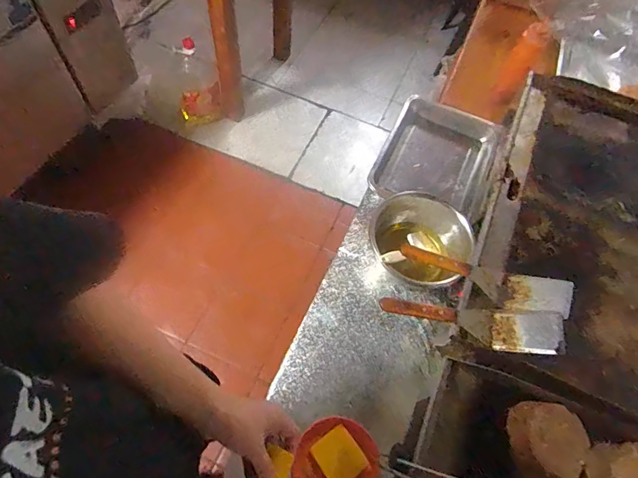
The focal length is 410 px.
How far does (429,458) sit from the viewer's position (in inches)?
23.34

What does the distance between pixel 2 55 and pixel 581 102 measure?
5.508ft

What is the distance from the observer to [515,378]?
650 mm

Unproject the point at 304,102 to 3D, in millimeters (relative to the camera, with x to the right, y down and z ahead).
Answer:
(-81, -749, 2259)

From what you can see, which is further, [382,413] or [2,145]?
[2,145]

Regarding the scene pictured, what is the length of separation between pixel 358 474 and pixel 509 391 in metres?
0.293

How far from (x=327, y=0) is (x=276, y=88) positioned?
0.649m

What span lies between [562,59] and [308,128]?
3.943ft

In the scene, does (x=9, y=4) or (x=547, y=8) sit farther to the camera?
(x=547, y=8)

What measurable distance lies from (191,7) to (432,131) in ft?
5.926

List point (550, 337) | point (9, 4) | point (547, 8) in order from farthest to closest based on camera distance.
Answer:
point (547, 8)
point (9, 4)
point (550, 337)

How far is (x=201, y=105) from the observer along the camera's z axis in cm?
198.4

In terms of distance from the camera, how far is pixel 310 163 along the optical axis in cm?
212.8

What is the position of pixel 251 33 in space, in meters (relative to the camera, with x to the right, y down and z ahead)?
(-0.389, -1.182, 2.377)

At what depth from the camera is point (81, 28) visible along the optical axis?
1.500 meters

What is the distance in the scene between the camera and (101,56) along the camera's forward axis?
1.597m

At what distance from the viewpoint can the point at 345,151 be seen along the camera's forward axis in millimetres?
2096

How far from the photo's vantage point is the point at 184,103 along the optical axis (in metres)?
1.981

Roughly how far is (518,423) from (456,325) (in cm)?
16.7

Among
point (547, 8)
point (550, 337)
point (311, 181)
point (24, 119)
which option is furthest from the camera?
point (311, 181)

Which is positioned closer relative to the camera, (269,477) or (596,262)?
(269,477)

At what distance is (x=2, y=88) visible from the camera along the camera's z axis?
1380 mm

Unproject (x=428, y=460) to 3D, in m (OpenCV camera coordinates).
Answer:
(0.156, 0.316, 0.589)
